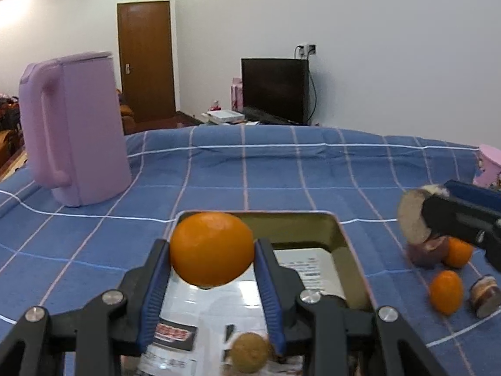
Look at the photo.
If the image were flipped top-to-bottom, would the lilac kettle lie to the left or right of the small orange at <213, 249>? left
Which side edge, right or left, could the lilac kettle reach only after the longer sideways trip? right
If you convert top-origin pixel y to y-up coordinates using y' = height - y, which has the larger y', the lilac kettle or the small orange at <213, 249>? the lilac kettle
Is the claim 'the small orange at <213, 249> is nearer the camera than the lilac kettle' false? no
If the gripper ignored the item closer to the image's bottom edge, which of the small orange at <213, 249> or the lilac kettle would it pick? the lilac kettle
